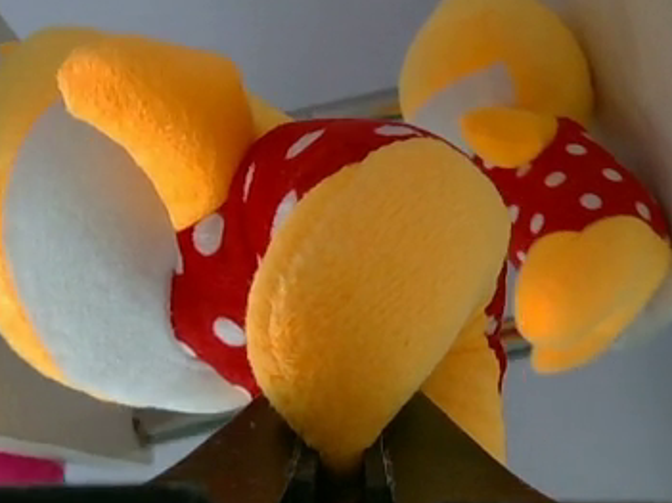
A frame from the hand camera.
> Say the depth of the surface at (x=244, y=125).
Approximately 137mm.
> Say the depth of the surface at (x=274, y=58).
Approximately 589mm.
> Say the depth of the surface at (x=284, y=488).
Approximately 73mm.
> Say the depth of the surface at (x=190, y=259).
Approximately 143mm.
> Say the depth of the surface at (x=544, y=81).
Approximately 323mm.
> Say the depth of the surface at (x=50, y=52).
Approximately 143mm.
